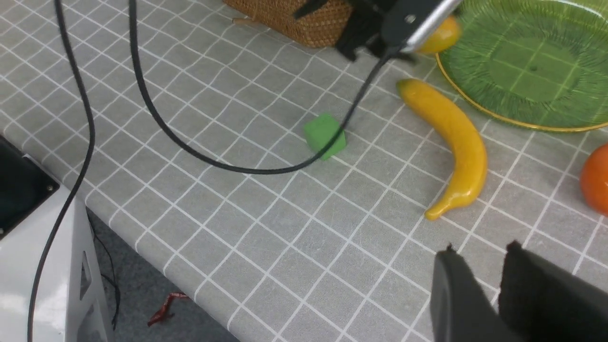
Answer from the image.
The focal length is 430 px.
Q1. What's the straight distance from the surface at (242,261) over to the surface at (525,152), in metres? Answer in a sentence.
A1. A straight line from the surface at (242,261) to the surface at (525,152) would be 0.333 meters long.

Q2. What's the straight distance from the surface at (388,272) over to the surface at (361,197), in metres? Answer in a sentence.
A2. A straight line from the surface at (388,272) to the surface at (361,197) would be 0.090 meters long.

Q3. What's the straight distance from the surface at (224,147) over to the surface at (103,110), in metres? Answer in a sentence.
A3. A straight line from the surface at (224,147) to the surface at (103,110) would be 0.193 meters long.

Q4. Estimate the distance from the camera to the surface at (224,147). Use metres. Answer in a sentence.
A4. The surface at (224,147) lies at roughly 0.537 meters from the camera.

